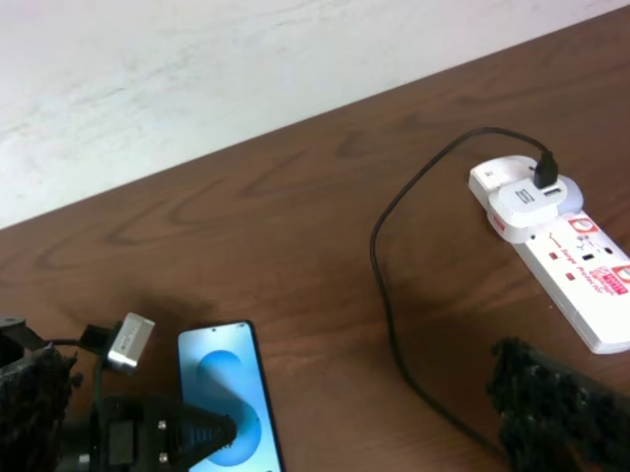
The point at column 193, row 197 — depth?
0.571 m
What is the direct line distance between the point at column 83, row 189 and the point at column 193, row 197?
0.178 m
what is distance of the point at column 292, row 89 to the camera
0.567 m
